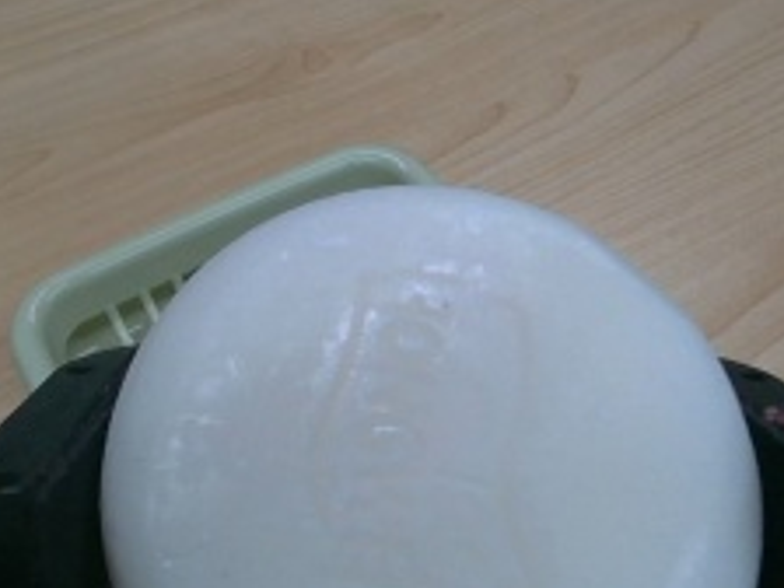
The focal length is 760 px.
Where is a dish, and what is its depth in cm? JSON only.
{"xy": [113, 292], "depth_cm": 20.1}
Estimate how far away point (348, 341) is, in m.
0.07
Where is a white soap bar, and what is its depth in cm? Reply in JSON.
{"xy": [432, 474], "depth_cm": 7.0}
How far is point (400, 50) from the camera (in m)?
0.29
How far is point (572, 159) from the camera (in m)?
0.26
